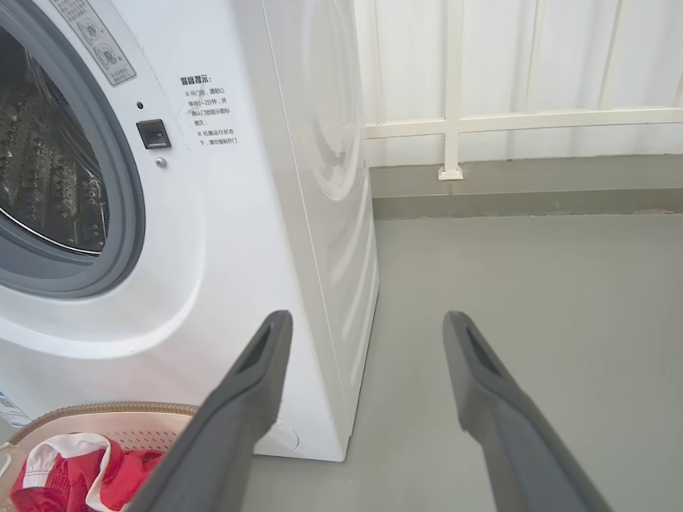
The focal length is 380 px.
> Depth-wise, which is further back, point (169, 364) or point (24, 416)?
point (24, 416)
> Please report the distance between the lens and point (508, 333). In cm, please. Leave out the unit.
63.4
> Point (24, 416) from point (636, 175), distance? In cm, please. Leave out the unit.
133.6
